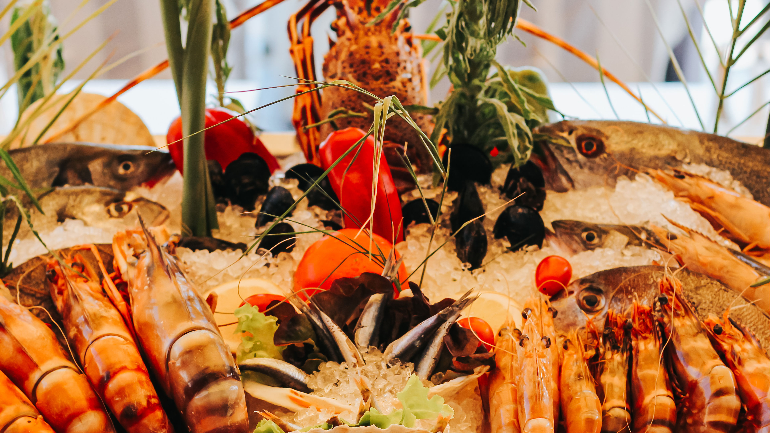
need width of the prawn near (697, 367)
1) 0.048 meters 2) 0.020 meters 3) 0.031 meters
Answer: 3)
Measure the frilly lettuce near (257, 334) to the lemon slice near (234, 300), straight line.
1) 0.078 meters 2) 0.036 meters 3) 0.053 meters
Answer: 3)
